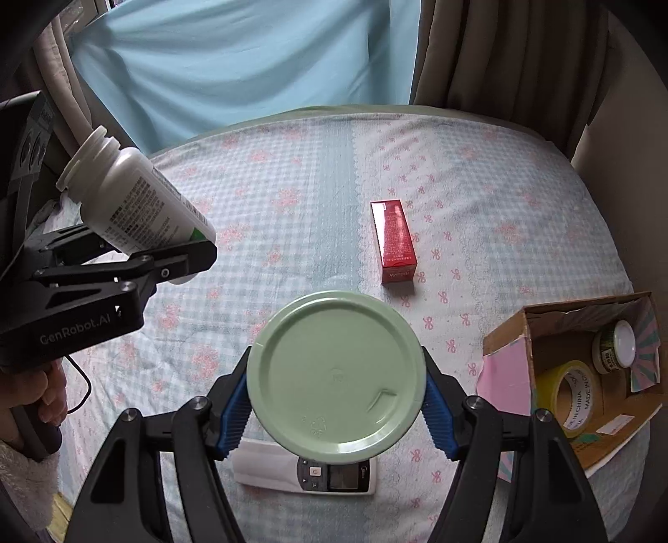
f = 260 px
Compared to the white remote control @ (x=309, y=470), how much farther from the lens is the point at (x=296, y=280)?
Approx. 116 millimetres.
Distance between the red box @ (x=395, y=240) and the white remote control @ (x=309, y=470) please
Approx. 275 millimetres.
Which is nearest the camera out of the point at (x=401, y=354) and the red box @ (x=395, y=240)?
The point at (x=401, y=354).
